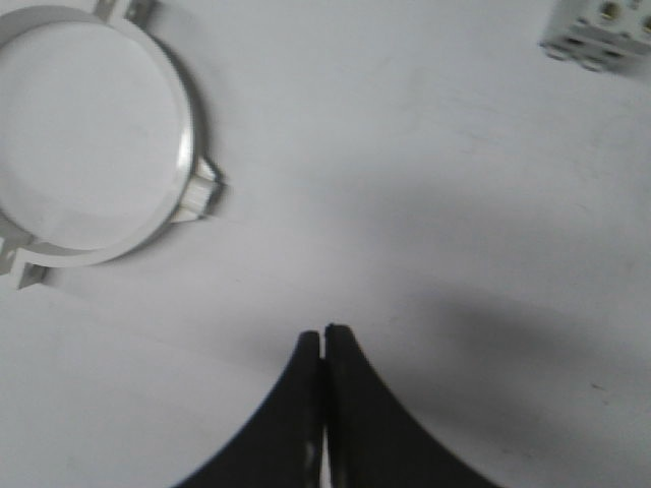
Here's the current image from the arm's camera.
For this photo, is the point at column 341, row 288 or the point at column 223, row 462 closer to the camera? The point at column 223, row 462 is closer.
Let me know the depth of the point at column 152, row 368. Looks like 25.7 cm.
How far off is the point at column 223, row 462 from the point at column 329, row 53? I get 20.9 cm.
